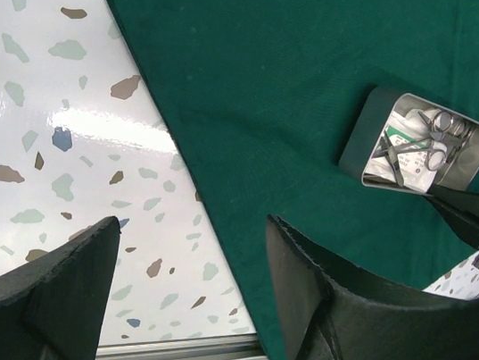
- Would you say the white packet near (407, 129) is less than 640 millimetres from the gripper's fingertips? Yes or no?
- Yes
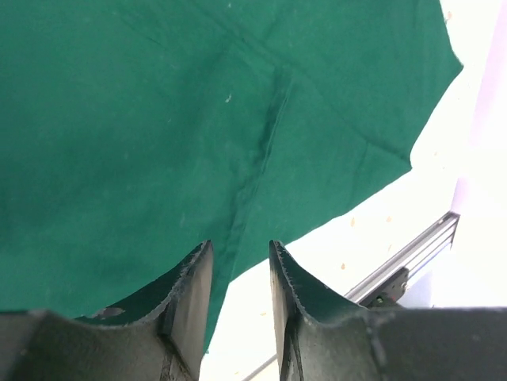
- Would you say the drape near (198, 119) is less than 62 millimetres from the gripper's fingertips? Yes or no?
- No
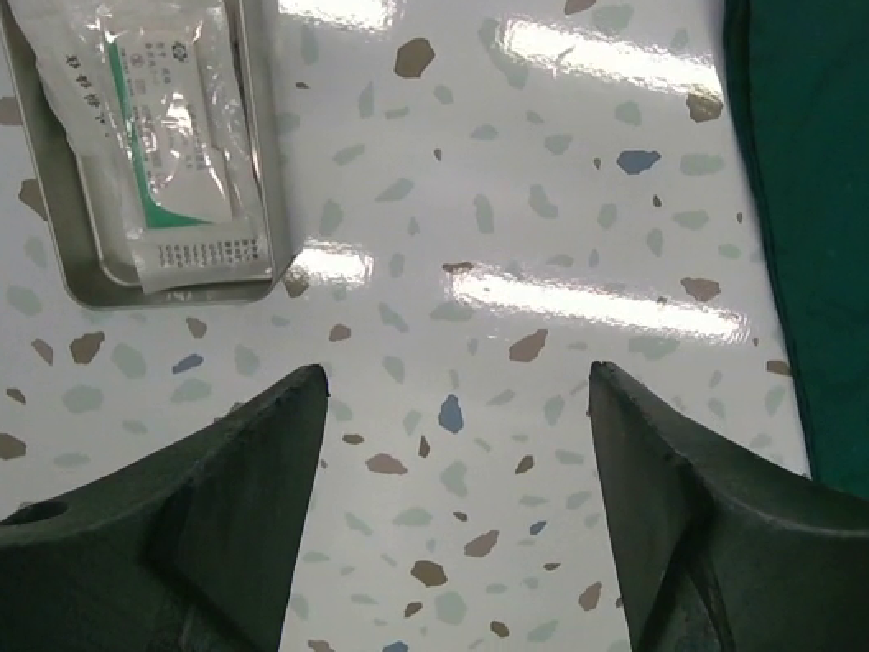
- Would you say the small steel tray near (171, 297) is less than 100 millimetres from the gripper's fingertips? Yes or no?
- No
